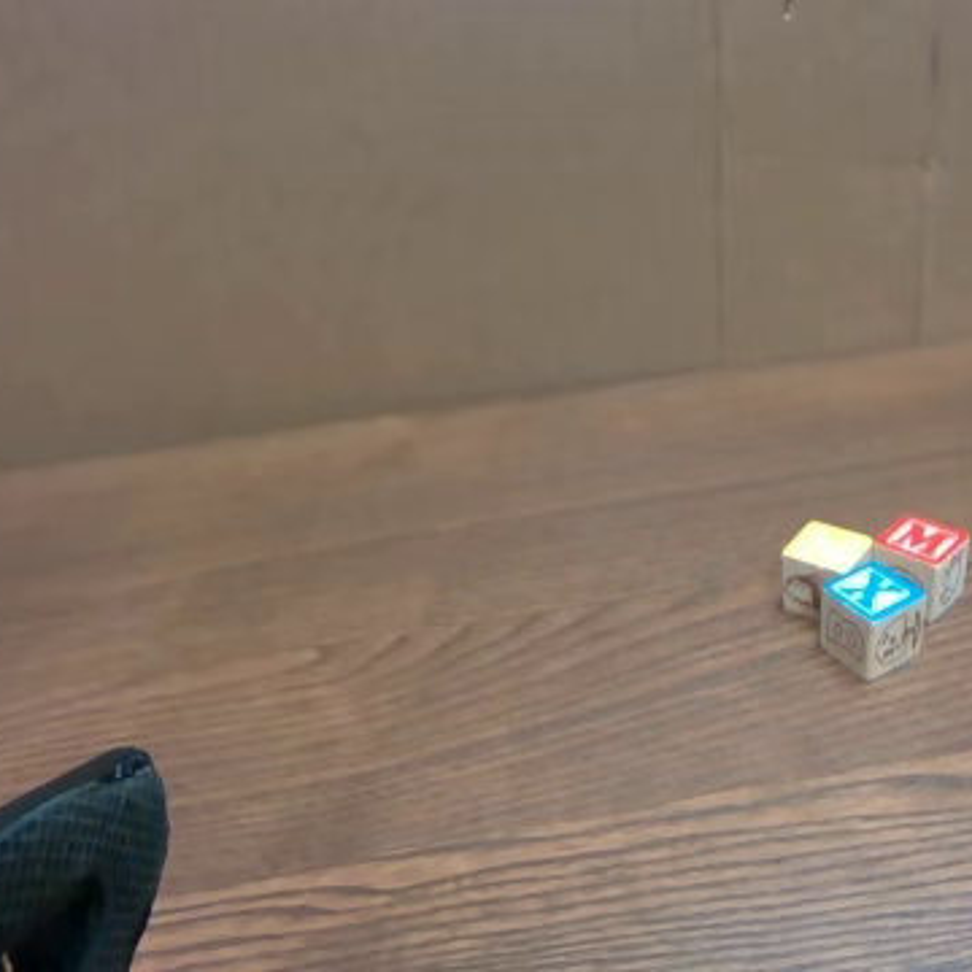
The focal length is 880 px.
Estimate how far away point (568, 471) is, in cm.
52.1
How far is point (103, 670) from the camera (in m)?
0.40
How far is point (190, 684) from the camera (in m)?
0.38
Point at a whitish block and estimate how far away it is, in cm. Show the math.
Position in the image: (922, 544)
Endpoints: (897, 518), (959, 590)
Span in the image = sqrt((959 - 897)**2 + (590 - 518)**2) = 95 px
Real span ~ 3.9 cm
Distance = focal length * real span / span in the image = 880 * 3.9 / 95 = 36.1 cm
